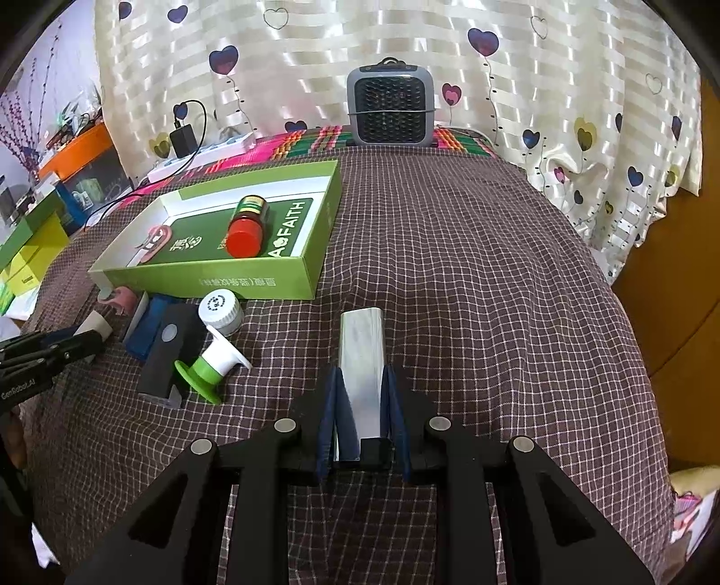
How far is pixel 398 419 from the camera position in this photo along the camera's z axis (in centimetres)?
8.3

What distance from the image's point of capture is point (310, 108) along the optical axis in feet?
1.47

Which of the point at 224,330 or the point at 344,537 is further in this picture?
the point at 224,330

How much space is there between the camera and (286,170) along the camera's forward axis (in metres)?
0.25

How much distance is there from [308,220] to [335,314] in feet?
0.35

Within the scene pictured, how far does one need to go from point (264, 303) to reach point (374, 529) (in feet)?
0.48

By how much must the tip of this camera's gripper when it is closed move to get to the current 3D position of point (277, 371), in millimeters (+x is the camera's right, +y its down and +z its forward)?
(-45, 1, 13)

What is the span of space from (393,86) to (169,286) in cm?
33.9

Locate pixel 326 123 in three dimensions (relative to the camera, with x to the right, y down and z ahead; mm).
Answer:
(-64, -363, 479)

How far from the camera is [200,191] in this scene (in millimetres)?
264

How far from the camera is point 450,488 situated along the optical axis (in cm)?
5.3

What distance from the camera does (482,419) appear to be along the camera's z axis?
0.12 m

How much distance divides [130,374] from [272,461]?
16.1 centimetres

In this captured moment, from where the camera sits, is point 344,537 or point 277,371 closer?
point 344,537

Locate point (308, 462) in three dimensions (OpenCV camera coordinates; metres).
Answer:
(-0.014, 0.044, 0.066)

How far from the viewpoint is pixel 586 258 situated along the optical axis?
17.8cm

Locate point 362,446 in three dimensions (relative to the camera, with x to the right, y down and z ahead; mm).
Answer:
(1, 55, 96)

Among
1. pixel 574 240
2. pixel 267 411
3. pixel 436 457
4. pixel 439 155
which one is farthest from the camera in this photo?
pixel 439 155

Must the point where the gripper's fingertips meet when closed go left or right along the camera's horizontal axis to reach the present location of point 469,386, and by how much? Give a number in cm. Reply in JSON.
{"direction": "right", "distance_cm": 5.5}

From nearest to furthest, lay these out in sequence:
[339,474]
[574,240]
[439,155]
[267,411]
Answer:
[339,474] → [267,411] → [574,240] → [439,155]

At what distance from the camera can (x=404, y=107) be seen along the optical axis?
0.29 meters

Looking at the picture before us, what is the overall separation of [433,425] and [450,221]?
19.1 centimetres

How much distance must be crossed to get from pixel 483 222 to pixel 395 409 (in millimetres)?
192

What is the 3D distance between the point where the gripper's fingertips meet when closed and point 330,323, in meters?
0.04

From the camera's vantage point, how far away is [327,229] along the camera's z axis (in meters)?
0.20

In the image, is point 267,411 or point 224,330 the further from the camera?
point 224,330

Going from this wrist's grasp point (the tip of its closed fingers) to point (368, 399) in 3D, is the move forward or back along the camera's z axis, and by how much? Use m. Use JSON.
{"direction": "back", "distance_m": 0.020}
